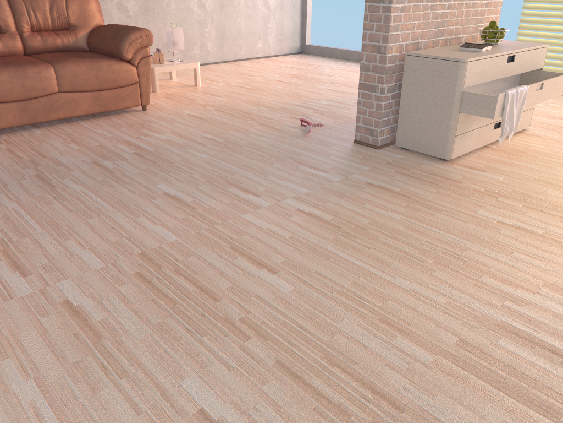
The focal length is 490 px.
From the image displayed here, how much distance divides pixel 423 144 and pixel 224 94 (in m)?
2.31

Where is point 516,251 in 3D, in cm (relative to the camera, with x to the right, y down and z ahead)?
(97, 17, 201)

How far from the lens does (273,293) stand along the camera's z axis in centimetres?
173

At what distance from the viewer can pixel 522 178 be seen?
2773 mm

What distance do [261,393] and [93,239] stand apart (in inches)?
44.5

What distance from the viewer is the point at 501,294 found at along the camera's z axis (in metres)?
1.74

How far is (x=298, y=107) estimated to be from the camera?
14.0 ft

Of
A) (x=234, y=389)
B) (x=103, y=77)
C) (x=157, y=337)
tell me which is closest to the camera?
(x=234, y=389)

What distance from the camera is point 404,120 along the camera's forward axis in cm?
314

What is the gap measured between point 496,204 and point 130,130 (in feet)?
8.25

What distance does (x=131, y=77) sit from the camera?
153 inches

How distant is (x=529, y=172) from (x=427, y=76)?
0.82m

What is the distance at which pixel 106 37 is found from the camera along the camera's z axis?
399 centimetres

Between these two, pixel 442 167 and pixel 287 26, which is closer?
pixel 442 167

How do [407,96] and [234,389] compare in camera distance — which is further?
[407,96]

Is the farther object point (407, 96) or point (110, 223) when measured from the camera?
point (407, 96)

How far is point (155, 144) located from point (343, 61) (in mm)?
4123

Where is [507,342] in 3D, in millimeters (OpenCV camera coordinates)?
(698, 405, 1505)

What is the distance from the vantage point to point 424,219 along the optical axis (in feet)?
7.48

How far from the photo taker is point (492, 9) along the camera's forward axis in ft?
12.0

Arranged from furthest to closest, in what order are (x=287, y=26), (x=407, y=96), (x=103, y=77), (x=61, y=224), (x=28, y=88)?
(x=287, y=26) → (x=103, y=77) → (x=28, y=88) → (x=407, y=96) → (x=61, y=224)

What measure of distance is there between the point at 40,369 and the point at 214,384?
0.50 meters

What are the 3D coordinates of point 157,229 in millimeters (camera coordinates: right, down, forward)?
(-550, 82, 2164)
